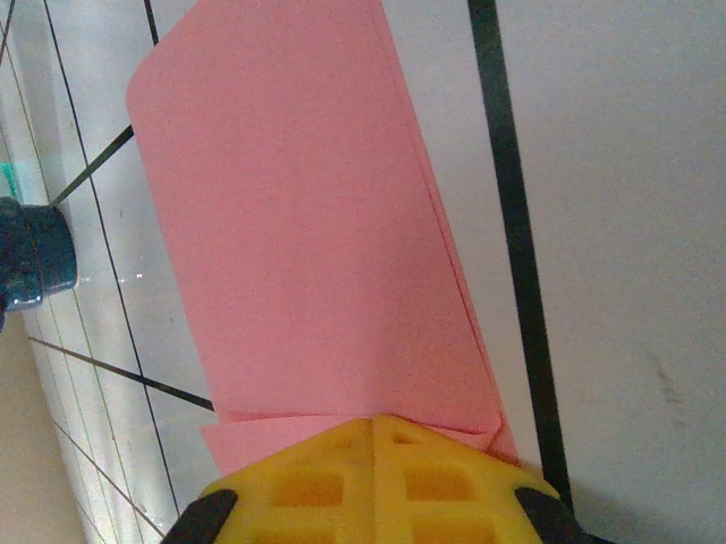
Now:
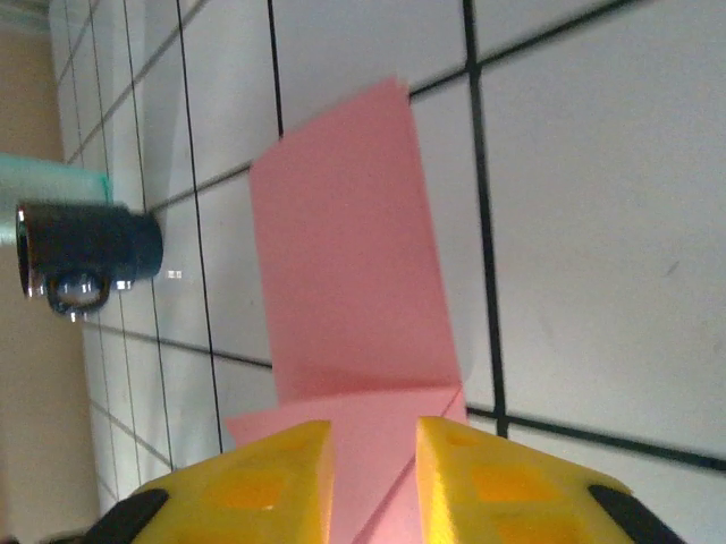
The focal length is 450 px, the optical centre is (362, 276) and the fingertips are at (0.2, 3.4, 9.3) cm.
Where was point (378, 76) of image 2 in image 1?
out of view
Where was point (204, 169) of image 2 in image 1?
[92, 140]
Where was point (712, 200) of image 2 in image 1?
out of view
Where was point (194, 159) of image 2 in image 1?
[79, 129]
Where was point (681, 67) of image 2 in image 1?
out of view
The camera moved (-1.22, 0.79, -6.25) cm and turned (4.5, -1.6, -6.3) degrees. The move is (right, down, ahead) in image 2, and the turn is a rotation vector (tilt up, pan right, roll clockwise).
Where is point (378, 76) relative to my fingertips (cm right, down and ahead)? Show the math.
In image 1: out of view, so can't triangulate
Estimated depth ~ 15.3 cm
Right of the camera = (x - centre x) * depth / focal length = (378 - 362) * 15.3 / 450 = 0.5 cm
Down from the camera = (y - centre y) * depth / focal length = (76 - 276) * 15.3 / 450 = -6.8 cm
Offset = (right, down, depth) - fingertips = (0.5, -6.8, 15.3) - (0.2, 3.4, 9.3) = (0.3, -10.2, 6.0) cm
Would closing now pinch that exact spot? no
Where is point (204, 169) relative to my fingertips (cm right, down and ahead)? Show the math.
In image 1: (92, 140)
Lens distortion: small
Corrected for the turn = (92, 140) rotated by (-4.5, 1.6, 6.3) degrees = (128, 153)
Parallax in x = 128 - 204 = -76 px
Pixels from centre = 128 - 362 = -234 px
Depth = (focal length * move right - pixels from centre * move ahead) / parallax = (450 * (-1.22) - (-234) * (-6.25)) / (-76) = (-549 - 1462.5) / (-76) = -2011.5 / (-76) = 26.5 cm
Right of the camera = (x - centre x) * depth / focal length = (204 - 362) * 26.5 / 450 = -9.3 cm
Down from the camera = (y - centre y) * depth / focal length = (169 - 276) * 26.5 / 450 = -6.3 cm
Offset = (right, down, depth) - fingertips = (-9.3, -6.3, 26.5) - (0.2, 3.4, 9.3) = (-9.5, -9.7, 17.2) cm
Would closing now pinch that exact spot? no
